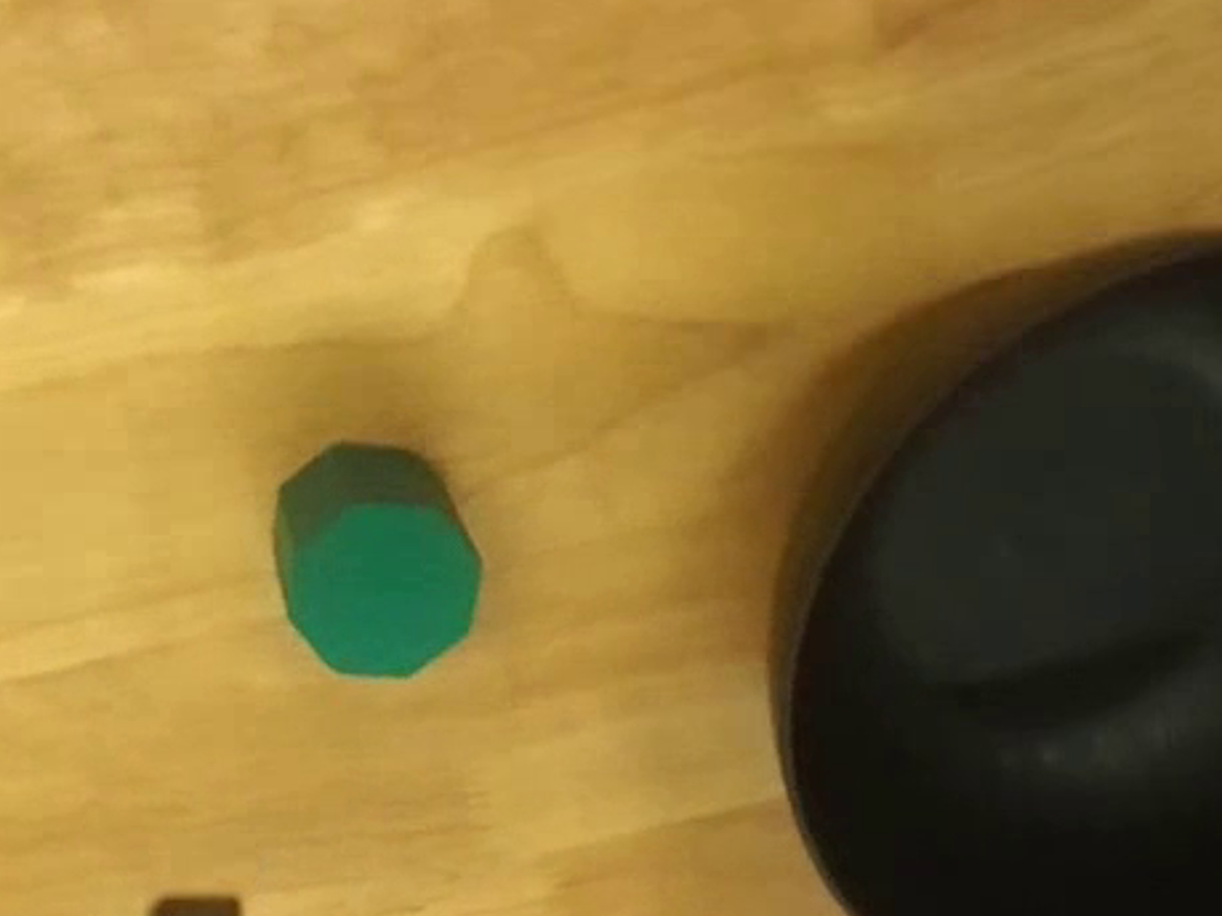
Which way should the camera pan to bring the black bowl at (1194, 629) to the middle of the frame: left or right?
=> right
Should a person facing the camera turn right to look at the green block at (376, 557)?
=> yes
